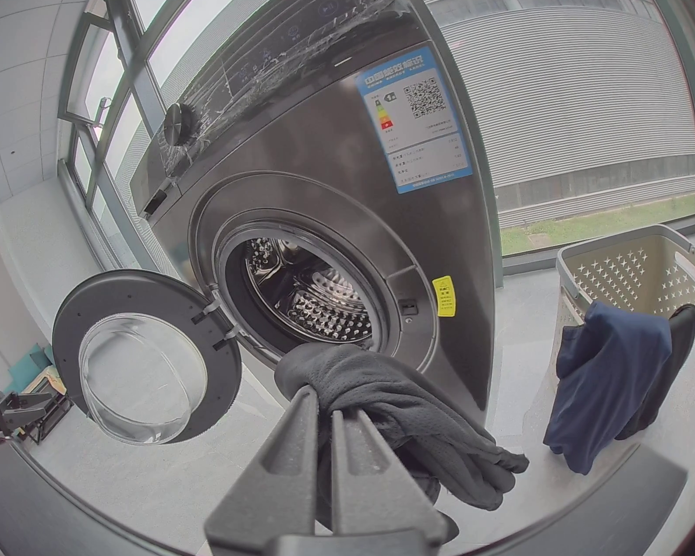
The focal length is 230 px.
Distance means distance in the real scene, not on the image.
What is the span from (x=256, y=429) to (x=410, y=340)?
0.721m

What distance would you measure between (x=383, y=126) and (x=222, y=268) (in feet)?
1.114

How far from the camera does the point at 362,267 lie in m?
0.271

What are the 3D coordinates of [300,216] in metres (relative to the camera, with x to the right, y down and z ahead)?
(-0.055, -0.073, 0.259)

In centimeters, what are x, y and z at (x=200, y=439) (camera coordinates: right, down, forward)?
(-56.6, 66.2, 68.2)

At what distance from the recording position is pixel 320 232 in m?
0.263

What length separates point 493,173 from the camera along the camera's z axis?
0.777m

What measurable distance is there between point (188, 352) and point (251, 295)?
18.6 cm

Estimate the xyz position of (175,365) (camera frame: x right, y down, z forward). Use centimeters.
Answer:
(-33.2, 17.8, 35.6)

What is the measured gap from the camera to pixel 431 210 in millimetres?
198

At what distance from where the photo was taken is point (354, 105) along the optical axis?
164mm

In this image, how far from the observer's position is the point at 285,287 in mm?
663

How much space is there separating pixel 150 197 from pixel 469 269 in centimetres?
50.9

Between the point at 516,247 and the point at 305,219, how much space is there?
3.384 ft

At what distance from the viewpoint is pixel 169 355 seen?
353 millimetres

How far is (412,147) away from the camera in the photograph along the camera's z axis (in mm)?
172

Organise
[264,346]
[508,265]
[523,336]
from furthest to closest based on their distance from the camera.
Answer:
1. [508,265]
2. [523,336]
3. [264,346]

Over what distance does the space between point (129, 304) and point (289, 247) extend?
1.508ft

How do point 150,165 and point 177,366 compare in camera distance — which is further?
point 177,366

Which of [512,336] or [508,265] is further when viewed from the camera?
[508,265]

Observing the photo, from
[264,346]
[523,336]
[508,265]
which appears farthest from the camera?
[508,265]

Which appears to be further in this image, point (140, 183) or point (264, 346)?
point (264, 346)

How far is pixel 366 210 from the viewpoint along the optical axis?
220 millimetres
